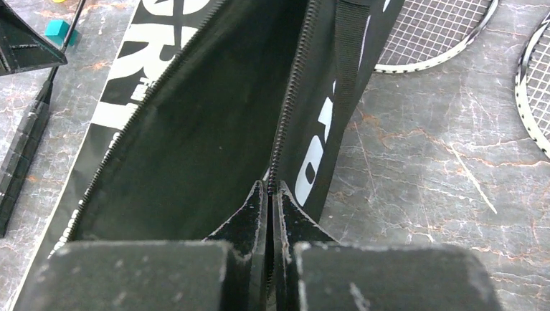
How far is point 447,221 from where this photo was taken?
0.266 meters

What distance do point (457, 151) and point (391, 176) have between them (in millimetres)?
63

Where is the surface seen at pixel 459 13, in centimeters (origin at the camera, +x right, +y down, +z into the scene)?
(18.9, -14.5, 31.4)

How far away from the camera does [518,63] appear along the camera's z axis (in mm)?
289

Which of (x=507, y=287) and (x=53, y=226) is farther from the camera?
(x=53, y=226)

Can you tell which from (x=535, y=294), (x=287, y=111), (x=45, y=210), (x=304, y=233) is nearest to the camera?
(x=304, y=233)

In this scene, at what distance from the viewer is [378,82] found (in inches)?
12.41

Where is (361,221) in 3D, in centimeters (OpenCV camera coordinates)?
(7.9, 5.9, 28.2)

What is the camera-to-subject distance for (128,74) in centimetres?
37.9

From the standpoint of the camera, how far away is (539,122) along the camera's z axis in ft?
0.880

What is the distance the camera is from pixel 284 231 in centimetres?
8.5

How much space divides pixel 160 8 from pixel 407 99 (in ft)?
1.071

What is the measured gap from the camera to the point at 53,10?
1.551 feet

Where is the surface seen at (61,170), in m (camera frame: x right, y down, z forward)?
(-0.262, 0.019, 0.377)

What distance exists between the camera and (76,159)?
361mm

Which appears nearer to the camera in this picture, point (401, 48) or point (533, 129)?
point (533, 129)

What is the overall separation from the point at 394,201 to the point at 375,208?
18 millimetres

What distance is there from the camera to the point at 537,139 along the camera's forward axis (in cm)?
26.3

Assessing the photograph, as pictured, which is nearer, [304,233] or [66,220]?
[304,233]

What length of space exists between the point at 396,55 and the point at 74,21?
0.450 meters

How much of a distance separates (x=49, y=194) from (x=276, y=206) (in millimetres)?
379

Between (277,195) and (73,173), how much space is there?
334mm

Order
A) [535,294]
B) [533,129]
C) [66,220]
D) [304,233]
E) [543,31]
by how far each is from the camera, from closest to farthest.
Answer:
[304,233] → [535,294] → [533,129] → [543,31] → [66,220]
